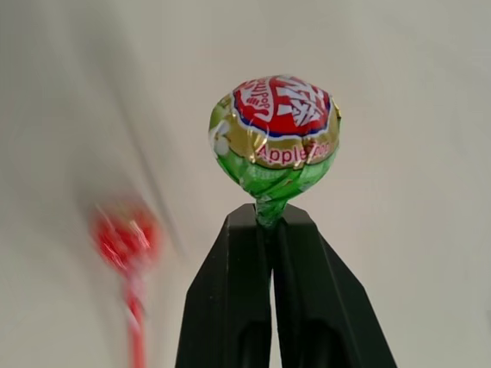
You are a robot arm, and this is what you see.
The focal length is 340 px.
will need to grip the green lollipop, how wide is it
Reply in plain English.

Maybe 2.8 cm.

